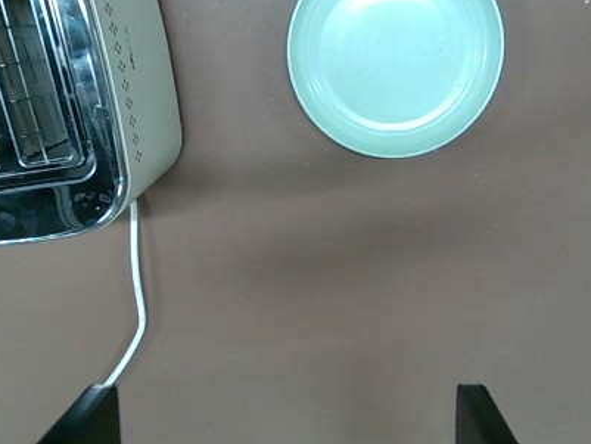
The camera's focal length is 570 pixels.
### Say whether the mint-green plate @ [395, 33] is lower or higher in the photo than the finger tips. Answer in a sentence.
The mint-green plate @ [395, 33] is higher in the photo.

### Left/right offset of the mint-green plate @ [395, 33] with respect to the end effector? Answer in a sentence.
The left/right gap between the gripper fingers and the mint-green plate @ [395, 33] measures 7.5 cm to the right.

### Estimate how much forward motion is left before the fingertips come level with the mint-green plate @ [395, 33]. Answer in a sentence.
The gripper's remaining advance to be level with the mint-green plate @ [395, 33] is 38.9 cm.

